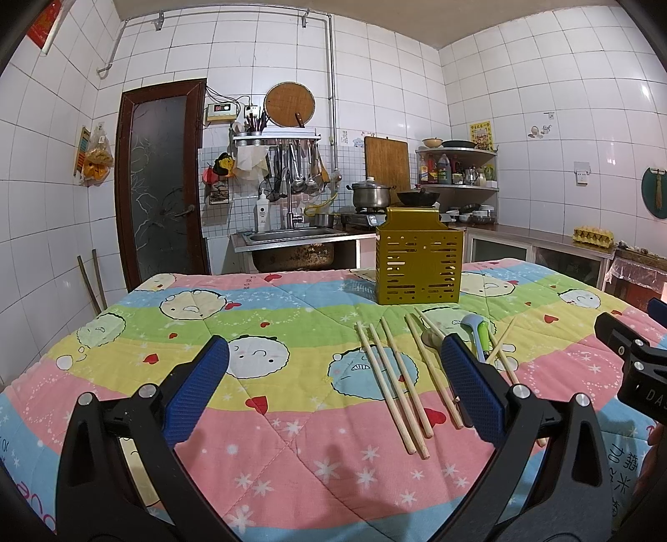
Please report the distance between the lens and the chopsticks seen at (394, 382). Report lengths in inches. 9.3in or so.
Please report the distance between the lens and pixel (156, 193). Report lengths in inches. 53.5in or so.
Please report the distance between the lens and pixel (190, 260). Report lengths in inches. 60.9in or so.
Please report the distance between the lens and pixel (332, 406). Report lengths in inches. 8.3in or so.
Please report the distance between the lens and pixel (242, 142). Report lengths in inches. 55.8in or so.
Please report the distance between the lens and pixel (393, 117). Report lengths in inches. 75.3in or so.
